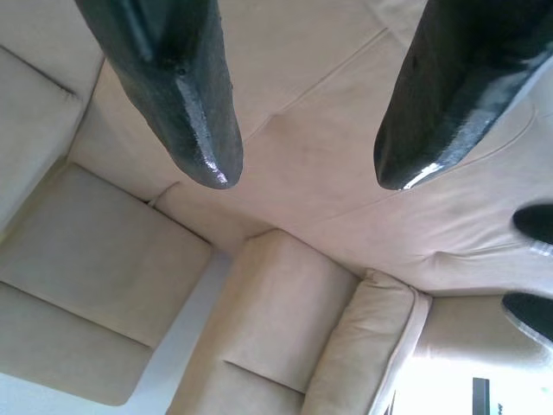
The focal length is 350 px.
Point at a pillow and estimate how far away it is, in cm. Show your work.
Location: (375, 336)
Edge pixels: (330, 338), (399, 370)
Size in pixels = sqrt((399 - 330)**2 + (370 - 338)**2) = 76 px
Real size ~ 19.1 cm
Distance = focal length * real size / size in pixels = 350 * 19.1 / 76 = 88.0 cm
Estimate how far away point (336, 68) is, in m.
0.49
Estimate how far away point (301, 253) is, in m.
1.01
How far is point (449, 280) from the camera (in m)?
0.89
